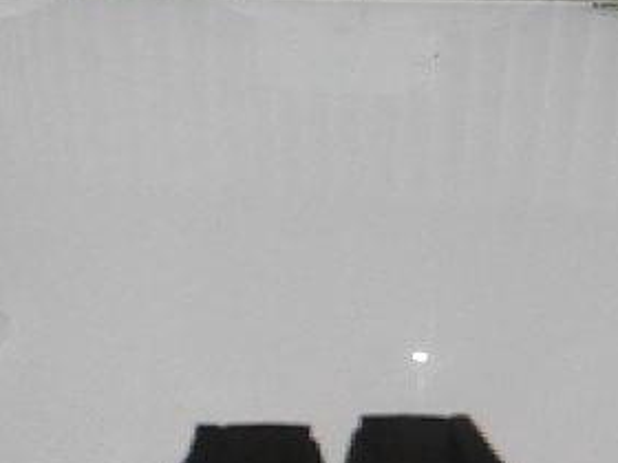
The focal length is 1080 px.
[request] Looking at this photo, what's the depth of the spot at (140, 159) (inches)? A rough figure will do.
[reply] 24 in
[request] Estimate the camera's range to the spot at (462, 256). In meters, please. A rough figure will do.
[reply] 0.51 m
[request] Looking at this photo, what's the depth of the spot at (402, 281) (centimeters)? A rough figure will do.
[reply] 49 cm
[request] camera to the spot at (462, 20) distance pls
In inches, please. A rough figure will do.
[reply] 32 in
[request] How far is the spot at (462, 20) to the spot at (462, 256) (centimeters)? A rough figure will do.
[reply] 34 cm
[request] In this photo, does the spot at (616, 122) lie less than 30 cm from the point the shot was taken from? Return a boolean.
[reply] False
